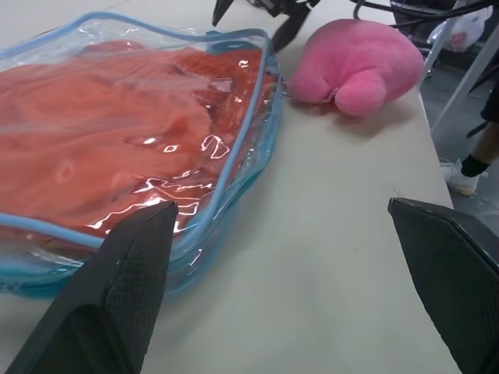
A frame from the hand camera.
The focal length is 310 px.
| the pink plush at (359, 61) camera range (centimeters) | 24.4 |
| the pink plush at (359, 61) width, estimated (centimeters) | 9.9 |
